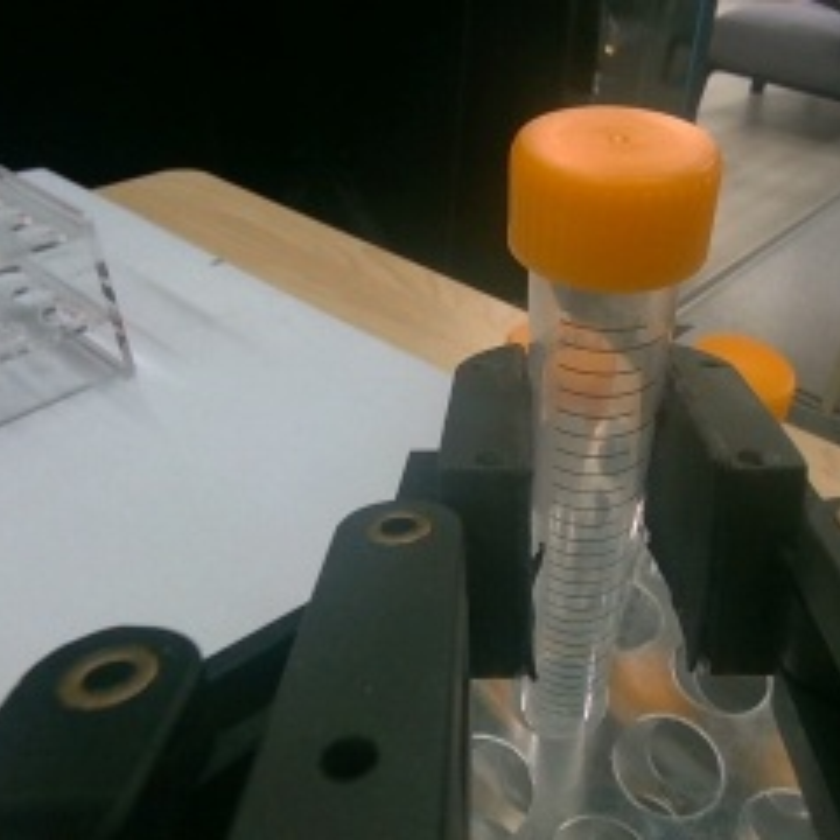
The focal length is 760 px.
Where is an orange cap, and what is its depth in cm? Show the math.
Location: (614, 166)
Opposite edges: (512, 197), (715, 197)
Span in pixels = 715 - 512 = 203 px
Physical span ~ 1.9 cm
Distance from the camera = focal length * physical span / span in pixels = 760 * 1.9 / 203 = 7.1 cm
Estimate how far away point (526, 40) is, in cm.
129.5
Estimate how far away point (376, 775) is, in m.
0.047
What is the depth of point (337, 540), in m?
0.070
